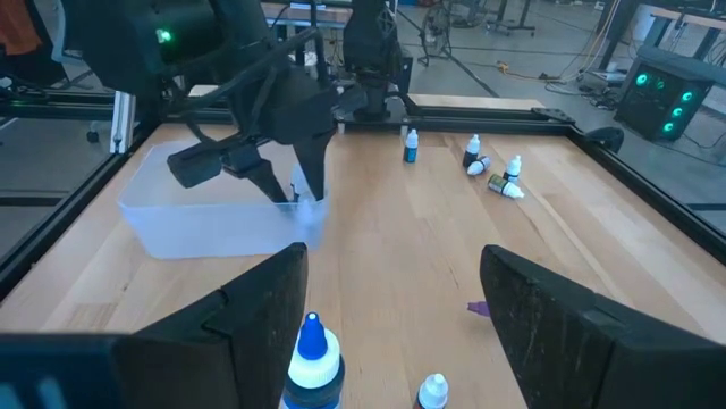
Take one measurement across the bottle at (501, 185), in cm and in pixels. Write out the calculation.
Real span ≈ 4.8 cm
Edge pixels: (489, 179), (523, 196)
Span in the image = √((523 - 489)² + (196 - 179)²) = 38 px
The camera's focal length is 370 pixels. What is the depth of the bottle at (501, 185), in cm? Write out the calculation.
Depth = focal length · real span / span in the image = 370 · 4.8 / 38 = 46.7 cm
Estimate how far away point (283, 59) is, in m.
0.281
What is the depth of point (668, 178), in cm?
235.5
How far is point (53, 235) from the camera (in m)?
0.372
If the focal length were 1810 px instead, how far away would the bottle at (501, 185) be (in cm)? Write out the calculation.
Depth = focal length · real span / span in the image = 1810 · 4.8 / 38 = 228.6 cm
